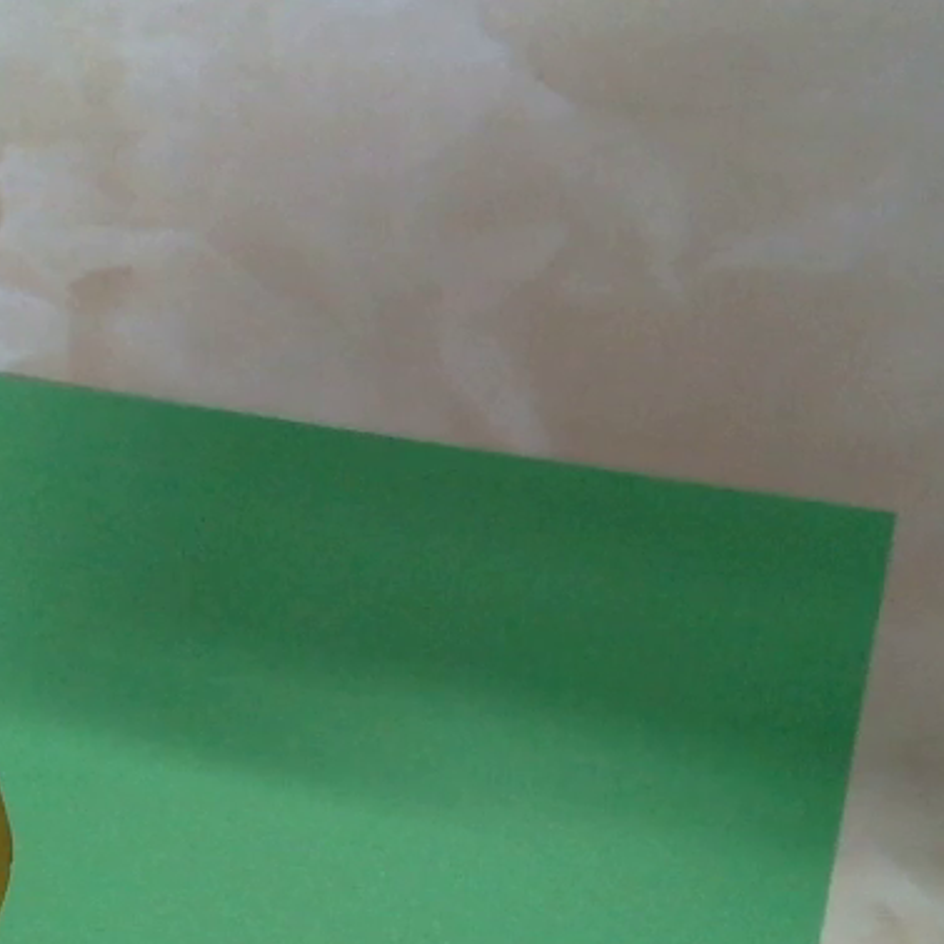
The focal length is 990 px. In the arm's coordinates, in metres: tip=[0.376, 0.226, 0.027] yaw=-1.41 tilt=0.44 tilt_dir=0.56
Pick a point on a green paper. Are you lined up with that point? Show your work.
Green paper: at (375, 732)
Where the gripper would land: (517, 750)
Error right in the image ≈ -0.016 m
Error up in the image ≈ 0.001 m
Image right, in the arm's axes = (cos(yaw), sin(yaw)) = (cos(-1.41), sin(-1.41)) = (0.160, -0.987)
Image up, in the arm's axes = (-sin(yaw), cos(yaw)) = (0.987, 0.160)
Move = error right * image right + error up * image up = -0.016 * (0.160, -0.987) + 0.001 * (0.987, 0.160) = (-0.002, 0.016) m
New position = tip + move = (0.376, 0.226) + (-0.002, 0.016) = (0.374, 0.242) m
Length of the move = sqrt((-0.002)^2 + 0.016^2) = 0.016 m
Lined up (within 0.02 m)? 0.016 < 0.02, so yes
